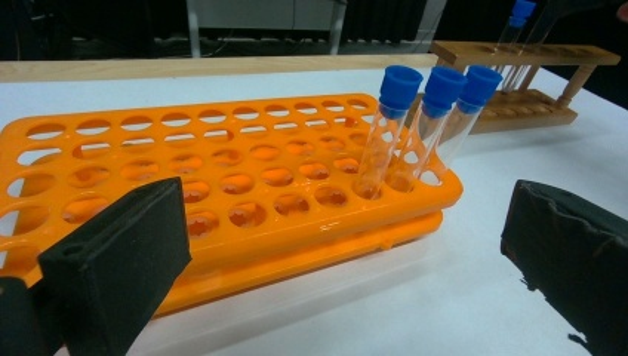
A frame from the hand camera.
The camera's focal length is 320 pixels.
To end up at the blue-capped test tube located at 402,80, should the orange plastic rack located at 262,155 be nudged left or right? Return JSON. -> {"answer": "right"}
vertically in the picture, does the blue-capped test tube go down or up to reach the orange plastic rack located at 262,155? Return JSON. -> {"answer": "down"}
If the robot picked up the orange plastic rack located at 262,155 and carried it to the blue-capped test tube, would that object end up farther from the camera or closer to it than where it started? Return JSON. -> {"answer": "closer"}
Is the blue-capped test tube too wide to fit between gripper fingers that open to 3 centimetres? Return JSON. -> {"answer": false}
